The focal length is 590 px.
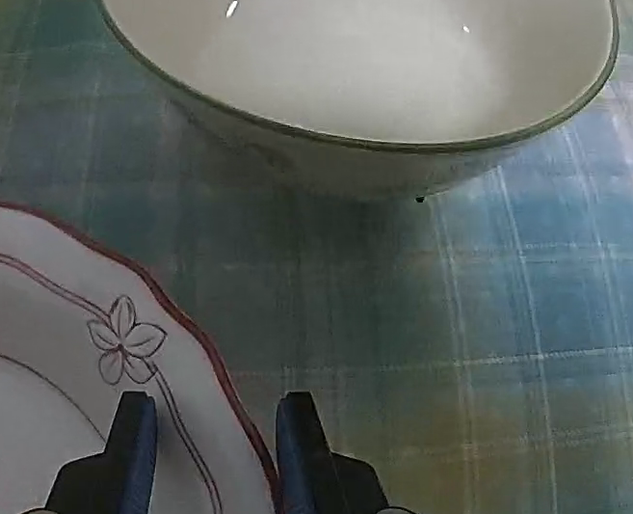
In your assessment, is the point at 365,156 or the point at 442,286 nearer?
the point at 365,156

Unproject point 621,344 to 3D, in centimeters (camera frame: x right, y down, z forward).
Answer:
(9.6, 2.6, 16.5)

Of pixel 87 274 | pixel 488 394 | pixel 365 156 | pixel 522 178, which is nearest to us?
pixel 365 156

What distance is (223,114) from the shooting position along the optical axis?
0.101 m

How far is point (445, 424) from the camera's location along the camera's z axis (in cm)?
15.1

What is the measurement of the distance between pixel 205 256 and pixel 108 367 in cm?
4.9

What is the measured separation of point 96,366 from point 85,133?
8.7 centimetres

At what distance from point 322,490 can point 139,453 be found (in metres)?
0.034

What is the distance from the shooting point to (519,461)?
14.9cm

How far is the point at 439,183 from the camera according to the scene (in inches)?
4.95

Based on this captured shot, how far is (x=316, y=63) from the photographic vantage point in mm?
169

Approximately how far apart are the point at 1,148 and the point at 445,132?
5.53 inches

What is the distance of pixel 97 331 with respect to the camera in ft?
0.412

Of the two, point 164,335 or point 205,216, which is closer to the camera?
point 164,335

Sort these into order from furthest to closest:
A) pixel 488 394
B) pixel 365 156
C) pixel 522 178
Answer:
pixel 522 178, pixel 488 394, pixel 365 156

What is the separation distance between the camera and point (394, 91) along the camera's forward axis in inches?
6.68

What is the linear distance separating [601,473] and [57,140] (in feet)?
0.643

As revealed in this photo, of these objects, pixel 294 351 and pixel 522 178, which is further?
pixel 522 178

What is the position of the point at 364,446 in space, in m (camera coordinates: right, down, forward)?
(0.013, 0.048, 0.147)

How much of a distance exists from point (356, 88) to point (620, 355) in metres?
0.114

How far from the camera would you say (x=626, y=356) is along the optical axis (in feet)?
0.538

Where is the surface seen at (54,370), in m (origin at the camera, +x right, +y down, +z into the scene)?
(-0.064, 0.028, 0.134)

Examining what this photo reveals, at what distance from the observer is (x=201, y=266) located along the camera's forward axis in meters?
0.164
